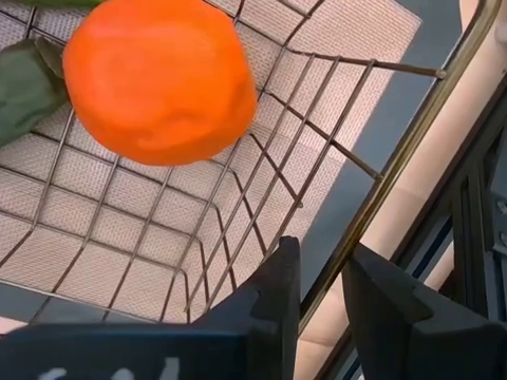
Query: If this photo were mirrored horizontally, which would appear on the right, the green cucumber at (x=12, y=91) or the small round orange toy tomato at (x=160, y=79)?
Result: the green cucumber
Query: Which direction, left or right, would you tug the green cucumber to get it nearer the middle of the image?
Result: right
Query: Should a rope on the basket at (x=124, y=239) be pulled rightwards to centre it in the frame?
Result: yes
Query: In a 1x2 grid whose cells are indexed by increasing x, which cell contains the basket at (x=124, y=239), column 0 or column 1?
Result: column 0
